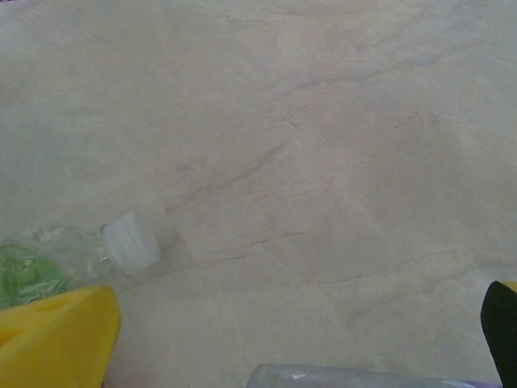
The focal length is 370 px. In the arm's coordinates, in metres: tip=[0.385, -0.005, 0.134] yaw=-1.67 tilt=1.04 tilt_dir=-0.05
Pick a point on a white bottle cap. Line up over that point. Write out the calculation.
White bottle cap: pixel (132, 245)
Where the gripper would land: (319, 356)
Error right in the image ≈ -0.095 m
Error up in the image ≈ 0.050 m
Image right, in the arm's axes = (cos(yaw), sin(yaw)) = (cos(-1.67), sin(-1.67)) = (-0.099, -0.995)
Image up, in the arm's axes = (-sin(yaw), cos(yaw)) = (0.995, -0.099)
Move = error right × image right + error up × image up = -0.095 × (-0.099, -0.995) + 0.050 × (0.995, -0.099) = (0.059, 0.090) m
New position = tip + move = (0.385, -0.005) + (0.059, 0.090) = (0.444, 0.085) m
Length of the move = √(0.059² + 0.090²) = 0.108 m
Lined up before the move (within 0.02 m)? 0.108 ≥ 0.02, so no
